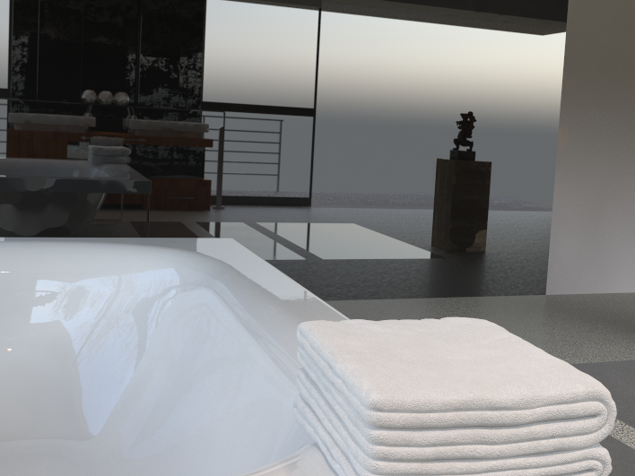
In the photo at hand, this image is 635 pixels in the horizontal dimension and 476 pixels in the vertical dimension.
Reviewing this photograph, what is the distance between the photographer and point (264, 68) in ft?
12.6

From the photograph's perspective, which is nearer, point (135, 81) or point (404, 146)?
point (135, 81)

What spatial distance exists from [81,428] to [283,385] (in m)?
0.99

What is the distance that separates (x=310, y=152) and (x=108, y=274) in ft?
5.86

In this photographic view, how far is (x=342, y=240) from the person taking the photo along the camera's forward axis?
4115mm

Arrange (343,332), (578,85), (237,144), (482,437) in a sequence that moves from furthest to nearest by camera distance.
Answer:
(578,85)
(237,144)
(343,332)
(482,437)

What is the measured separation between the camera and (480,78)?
4226 millimetres

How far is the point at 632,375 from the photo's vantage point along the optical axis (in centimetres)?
308

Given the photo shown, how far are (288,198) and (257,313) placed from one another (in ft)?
7.44

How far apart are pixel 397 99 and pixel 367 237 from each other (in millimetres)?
737

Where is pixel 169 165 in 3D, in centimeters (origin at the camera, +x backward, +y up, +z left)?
(-378, 34, 70)

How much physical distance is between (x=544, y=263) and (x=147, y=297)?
111 inches

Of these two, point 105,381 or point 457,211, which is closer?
point 105,381

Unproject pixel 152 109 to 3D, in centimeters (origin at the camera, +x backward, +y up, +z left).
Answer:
(-372, 60, 77)

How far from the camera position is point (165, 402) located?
2.05 meters

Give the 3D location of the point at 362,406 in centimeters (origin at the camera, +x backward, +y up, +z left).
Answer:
(-84, -18, -5)

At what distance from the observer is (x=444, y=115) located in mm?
4192

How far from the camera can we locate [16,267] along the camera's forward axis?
235cm

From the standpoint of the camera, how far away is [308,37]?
3895 millimetres

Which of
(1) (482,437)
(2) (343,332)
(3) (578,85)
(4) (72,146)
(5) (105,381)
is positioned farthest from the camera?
(3) (578,85)

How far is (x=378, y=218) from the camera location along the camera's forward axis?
4159 millimetres

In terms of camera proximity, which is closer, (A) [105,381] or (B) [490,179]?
(A) [105,381]

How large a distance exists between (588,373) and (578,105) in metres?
1.92
